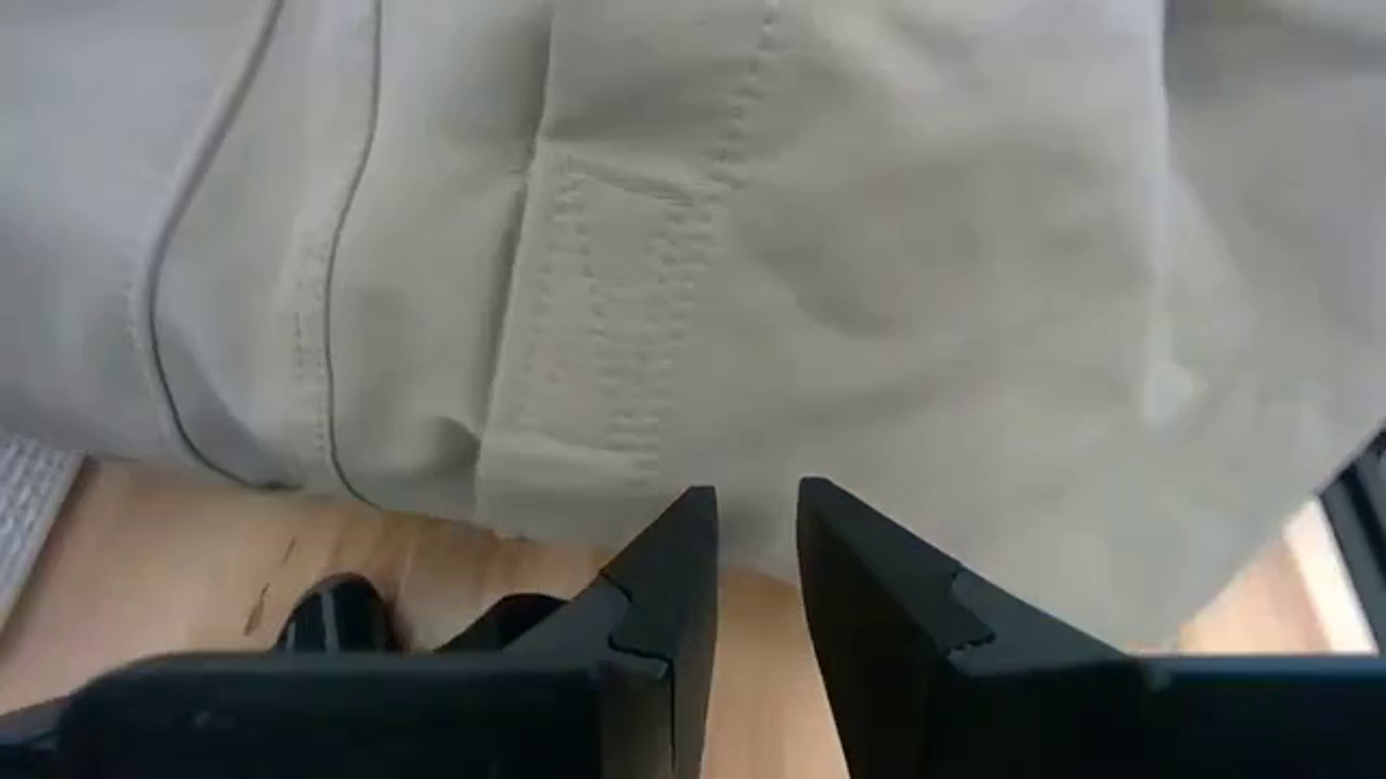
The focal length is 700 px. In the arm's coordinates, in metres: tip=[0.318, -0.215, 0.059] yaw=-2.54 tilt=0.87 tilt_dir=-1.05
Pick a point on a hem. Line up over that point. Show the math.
Hem: at (587, 464)
Going straight down, the gripper lands at: (754, 537)
Error right in the picture: about -0.028 m
Error up in the picture: about 0.009 m
Picture right, in the arm's axes = (cos(yaw), sin(yaw)) = (cos(-2.54), sin(-2.54)) = (-0.824, -0.566)
Picture up, in the arm's axes = (-sin(yaw), cos(yaw)) = (0.566, -0.824)
Move = error right * picture right + error up * picture up = -0.028 * (-0.824, -0.566) + 0.009 * (0.566, -0.824) = (0.028, 0.008) m
New position = tip + move = (0.318, -0.215) + (0.028, 0.008) = (0.346, -0.207) m
Length of the move = sqrt(0.028^2 + 0.008^2) = 0.029 m
Lined up before moving (within 0.02 m)? 0.029 >= 0.02, so no
